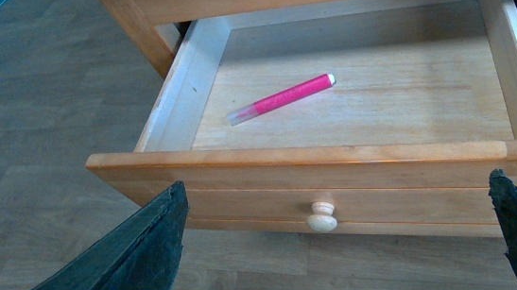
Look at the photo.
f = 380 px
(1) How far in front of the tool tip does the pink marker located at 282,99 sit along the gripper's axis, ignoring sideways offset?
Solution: ~30.7 centimeters.
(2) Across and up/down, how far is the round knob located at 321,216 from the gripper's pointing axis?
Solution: Right: 0.6 centimeters, down: 15.4 centimeters.
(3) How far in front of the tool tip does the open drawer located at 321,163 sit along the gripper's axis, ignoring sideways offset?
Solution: ~12.8 centimeters.
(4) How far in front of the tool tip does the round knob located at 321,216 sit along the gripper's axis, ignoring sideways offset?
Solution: ~13.7 centimeters.
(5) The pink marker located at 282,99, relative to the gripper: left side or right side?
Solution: Left.
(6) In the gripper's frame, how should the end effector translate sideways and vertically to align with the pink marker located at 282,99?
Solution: Left: 3.3 centimeters, down: 14.2 centimeters.
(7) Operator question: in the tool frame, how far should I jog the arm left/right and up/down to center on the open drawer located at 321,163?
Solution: Right: 0.4 centimeters, down: 9.3 centimeters.
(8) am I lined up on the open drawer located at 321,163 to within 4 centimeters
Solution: No.
